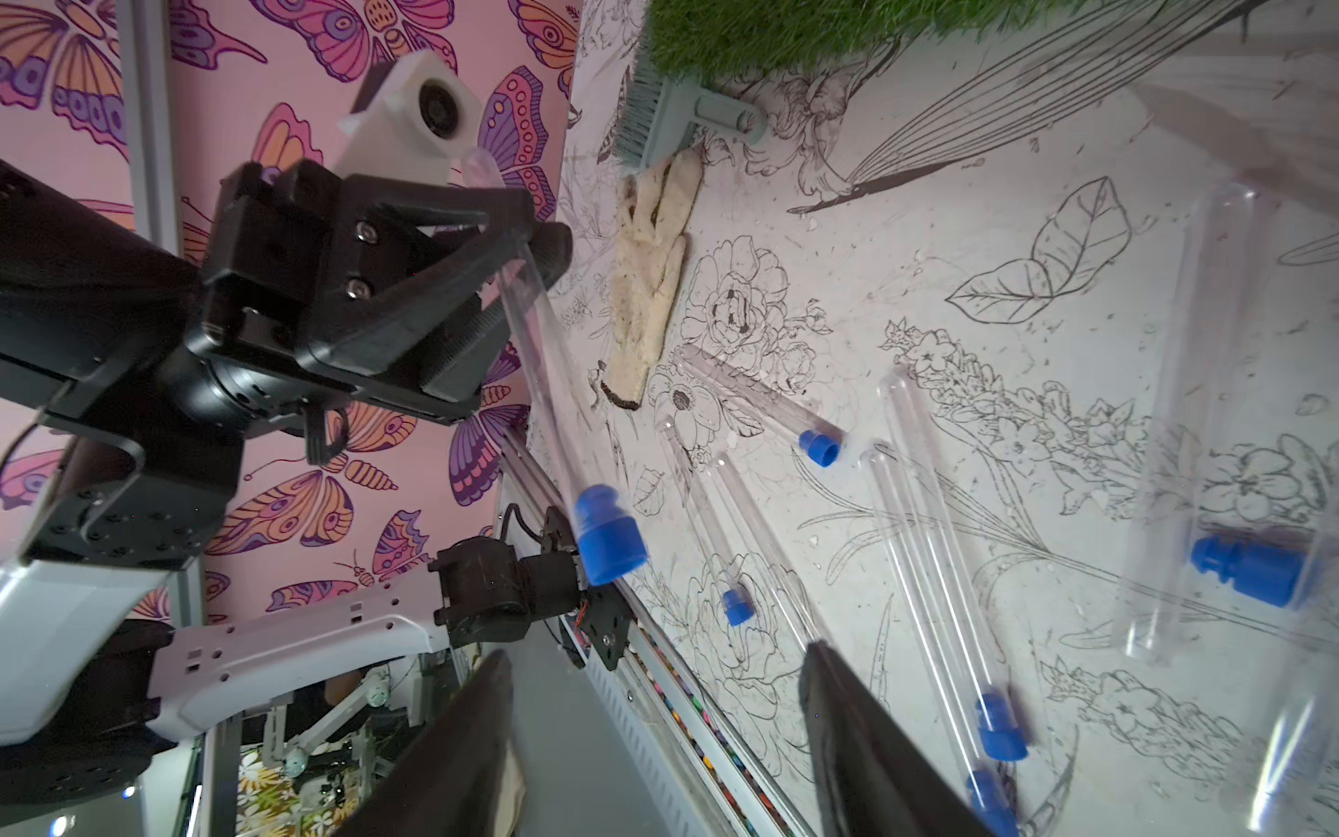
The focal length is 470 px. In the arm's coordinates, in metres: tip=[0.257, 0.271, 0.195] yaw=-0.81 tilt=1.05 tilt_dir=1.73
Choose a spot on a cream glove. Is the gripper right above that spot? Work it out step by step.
Cream glove: pixel (656, 283)
Where the gripper would land: (1019, 553)
Offset right in the picture ≈ -0.245 m
Offset up in the picture ≈ 0.166 m
Picture right, in the arm's axes = (cos(yaw), sin(yaw)) = (cos(-0.81), sin(-0.81)) = (0.689, -0.724)
Picture up, in the arm's axes = (-sin(yaw), cos(yaw)) = (0.724, 0.689)
Move = offset right × picture right + offset up × picture up = -0.245 × (0.689, -0.724) + 0.166 × (0.724, 0.689) = (-0.049, 0.292) m
New position = tip + move = (0.257, 0.271) + (-0.049, 0.292) = (0.208, 0.563) m
Distance to move = √((-0.049)² + 0.292²) = 0.296 m
Lined up (within 0.02 m)? 0.296 ≥ 0.02, so no
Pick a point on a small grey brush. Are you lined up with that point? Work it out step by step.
Small grey brush: pixel (674, 119)
Where the gripper would land: (1019, 553)
Offset right in the picture ≈ -0.224 m
Offset up in the picture ≈ 0.289 m
Picture right, in the arm's axes = (cos(yaw), sin(yaw)) = (cos(-0.81), sin(-0.81)) = (0.689, -0.724)
Picture up, in the arm's axes = (-sin(yaw), cos(yaw)) = (0.724, 0.689)
Move = offset right × picture right + offset up × picture up = -0.224 × (0.689, -0.724) + 0.289 × (0.724, 0.689) = (0.055, 0.361) m
New position = tip + move = (0.257, 0.271) + (0.055, 0.361) = (0.312, 0.632) m
Distance to move = √(0.055² + 0.361²) = 0.365 m
Lined up (within 0.02 m)? 0.365 ≥ 0.02, so no
